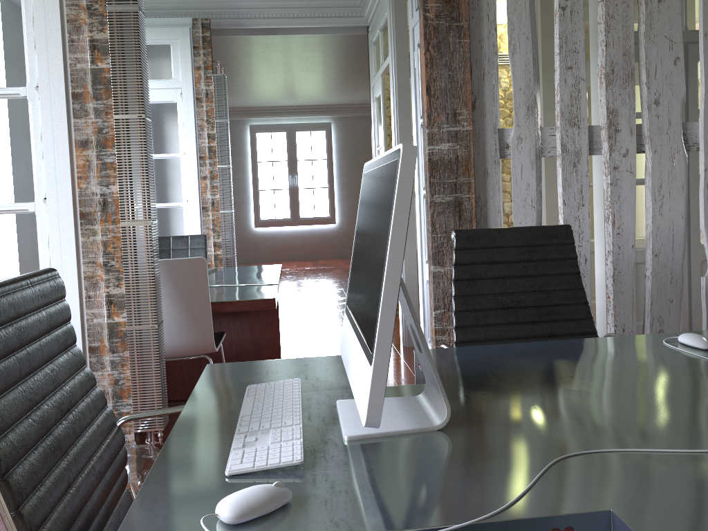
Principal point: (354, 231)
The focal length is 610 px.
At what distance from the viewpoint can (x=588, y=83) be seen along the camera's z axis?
4.87m

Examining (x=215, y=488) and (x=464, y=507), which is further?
(x=215, y=488)

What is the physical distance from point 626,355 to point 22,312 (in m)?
1.32

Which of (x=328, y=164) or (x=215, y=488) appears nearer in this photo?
(x=215, y=488)

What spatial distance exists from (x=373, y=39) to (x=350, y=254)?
6960 millimetres

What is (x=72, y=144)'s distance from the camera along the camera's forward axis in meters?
2.31

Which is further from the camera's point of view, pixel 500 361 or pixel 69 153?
pixel 69 153

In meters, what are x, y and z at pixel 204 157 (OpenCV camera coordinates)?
(-1.32, -0.64, 5.39)

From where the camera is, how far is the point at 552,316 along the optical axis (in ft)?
6.66

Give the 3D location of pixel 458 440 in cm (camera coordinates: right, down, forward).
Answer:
(17, 35, 101)

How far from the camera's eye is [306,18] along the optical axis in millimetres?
5667

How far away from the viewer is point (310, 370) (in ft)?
4.85

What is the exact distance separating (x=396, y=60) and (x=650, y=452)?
398 centimetres

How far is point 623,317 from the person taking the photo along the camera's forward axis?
2478 mm

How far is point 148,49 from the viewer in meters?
5.65

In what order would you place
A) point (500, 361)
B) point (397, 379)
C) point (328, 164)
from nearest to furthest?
point (500, 361) → point (397, 379) → point (328, 164)

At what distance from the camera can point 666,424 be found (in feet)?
3.43

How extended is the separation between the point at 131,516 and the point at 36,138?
1.88 m

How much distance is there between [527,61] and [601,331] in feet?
7.62

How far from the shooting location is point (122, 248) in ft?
7.53

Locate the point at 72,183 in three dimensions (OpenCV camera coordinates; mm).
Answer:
(-1063, -180, 2310)

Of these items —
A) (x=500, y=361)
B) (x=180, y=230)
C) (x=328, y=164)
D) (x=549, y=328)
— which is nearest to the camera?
(x=500, y=361)

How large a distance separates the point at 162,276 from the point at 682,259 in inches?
86.3
